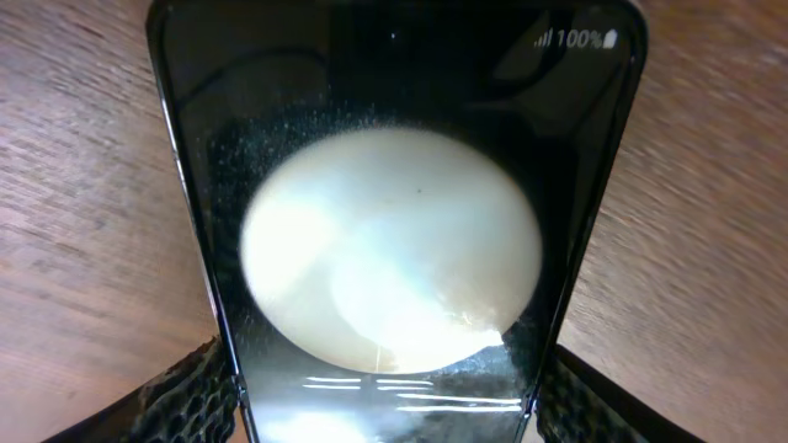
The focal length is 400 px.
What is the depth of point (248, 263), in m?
0.07
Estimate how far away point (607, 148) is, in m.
0.06
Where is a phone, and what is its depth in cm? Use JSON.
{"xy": [501, 78], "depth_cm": 6.0}
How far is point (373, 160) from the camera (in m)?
0.07
